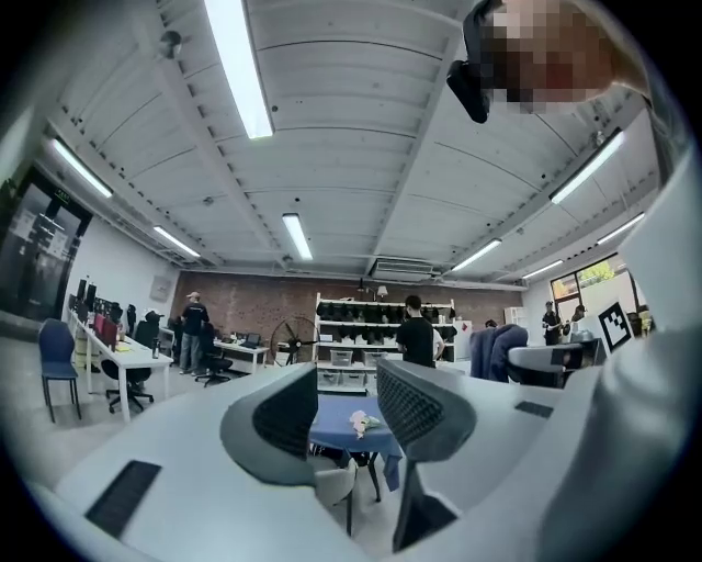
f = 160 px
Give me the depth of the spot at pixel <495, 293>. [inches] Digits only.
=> 163
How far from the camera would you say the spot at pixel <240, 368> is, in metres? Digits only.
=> 3.19
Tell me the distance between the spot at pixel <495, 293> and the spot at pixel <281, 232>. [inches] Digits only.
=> 239
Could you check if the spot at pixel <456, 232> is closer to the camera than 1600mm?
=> no
